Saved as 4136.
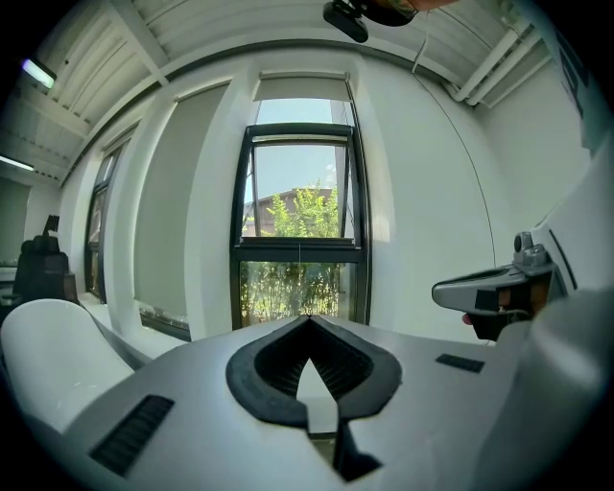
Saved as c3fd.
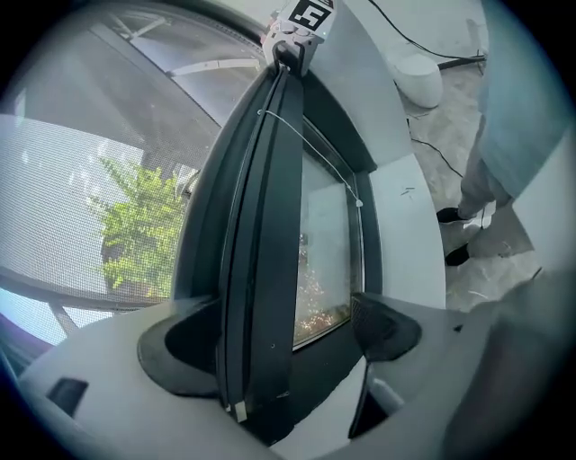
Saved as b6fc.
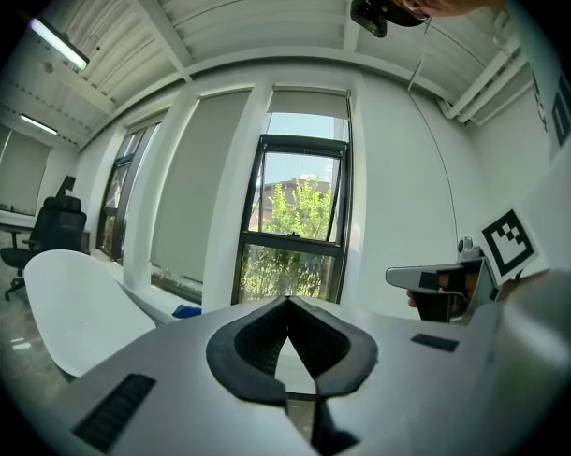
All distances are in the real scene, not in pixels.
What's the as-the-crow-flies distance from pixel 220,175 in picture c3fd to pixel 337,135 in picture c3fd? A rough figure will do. 61 cm
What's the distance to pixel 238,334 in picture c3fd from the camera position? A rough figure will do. 9 cm
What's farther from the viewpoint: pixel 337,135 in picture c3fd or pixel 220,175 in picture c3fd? pixel 337,135 in picture c3fd
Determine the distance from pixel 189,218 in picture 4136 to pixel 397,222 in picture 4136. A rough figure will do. 85 cm
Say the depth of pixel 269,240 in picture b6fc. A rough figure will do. 102 cm
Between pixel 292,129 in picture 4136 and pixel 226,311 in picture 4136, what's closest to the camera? pixel 226,311 in picture 4136
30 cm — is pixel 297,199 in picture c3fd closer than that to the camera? yes
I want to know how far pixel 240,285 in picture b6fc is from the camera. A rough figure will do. 109 cm
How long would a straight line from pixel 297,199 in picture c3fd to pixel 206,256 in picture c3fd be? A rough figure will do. 14 cm
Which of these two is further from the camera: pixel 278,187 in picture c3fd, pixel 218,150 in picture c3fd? pixel 278,187 in picture c3fd
